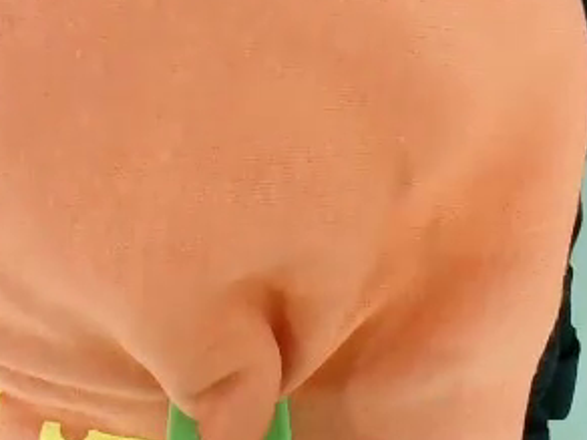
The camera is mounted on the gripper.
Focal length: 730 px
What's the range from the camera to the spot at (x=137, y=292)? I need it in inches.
About 4.9 in.
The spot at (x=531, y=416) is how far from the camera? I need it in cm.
About 21.1 cm.
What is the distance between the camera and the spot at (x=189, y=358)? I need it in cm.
About 12.5 cm.
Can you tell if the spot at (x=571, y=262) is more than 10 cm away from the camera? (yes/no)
Yes.
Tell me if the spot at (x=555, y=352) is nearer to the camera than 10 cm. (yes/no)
No.
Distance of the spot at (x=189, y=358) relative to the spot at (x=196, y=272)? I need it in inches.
About 0.6 in.
